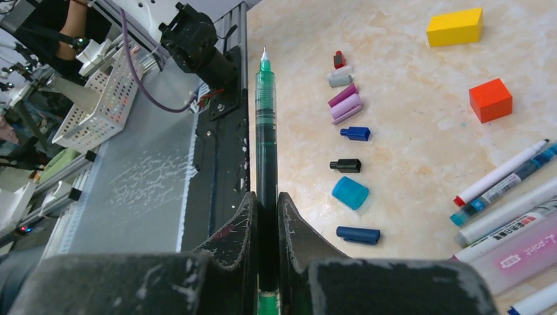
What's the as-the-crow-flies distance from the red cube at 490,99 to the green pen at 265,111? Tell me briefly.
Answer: Best guess: 23.0 centimeters.
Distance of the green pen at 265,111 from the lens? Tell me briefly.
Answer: 12.6 centimeters.
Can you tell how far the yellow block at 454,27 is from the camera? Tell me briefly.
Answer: Roughly 30.6 centimeters.
